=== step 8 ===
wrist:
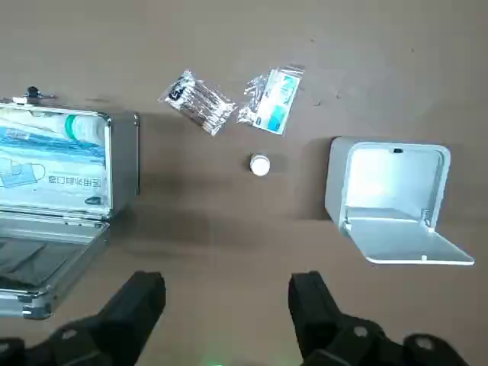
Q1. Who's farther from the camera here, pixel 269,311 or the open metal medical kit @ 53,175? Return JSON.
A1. {"value": "pixel 269,311"}

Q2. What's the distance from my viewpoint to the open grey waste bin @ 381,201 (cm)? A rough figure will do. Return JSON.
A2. {"value_cm": 55}

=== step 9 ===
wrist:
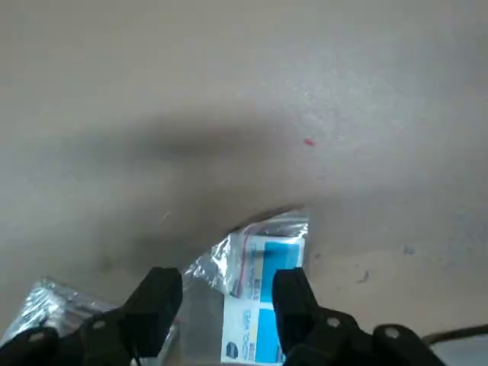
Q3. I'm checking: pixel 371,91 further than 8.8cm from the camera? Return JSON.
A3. {"value": true}

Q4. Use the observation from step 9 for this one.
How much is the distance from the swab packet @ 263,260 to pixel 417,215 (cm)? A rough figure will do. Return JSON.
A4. {"value_cm": 11}

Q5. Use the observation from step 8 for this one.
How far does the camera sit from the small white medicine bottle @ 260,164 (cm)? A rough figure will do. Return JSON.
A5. {"value_cm": 49}

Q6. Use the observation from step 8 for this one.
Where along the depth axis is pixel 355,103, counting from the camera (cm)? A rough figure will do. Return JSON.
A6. {"value_cm": 51}

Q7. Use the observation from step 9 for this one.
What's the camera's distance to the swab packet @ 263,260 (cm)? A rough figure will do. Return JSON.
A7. {"value_cm": 20}

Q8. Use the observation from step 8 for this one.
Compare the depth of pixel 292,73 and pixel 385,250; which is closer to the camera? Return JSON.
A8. {"value": "pixel 385,250"}

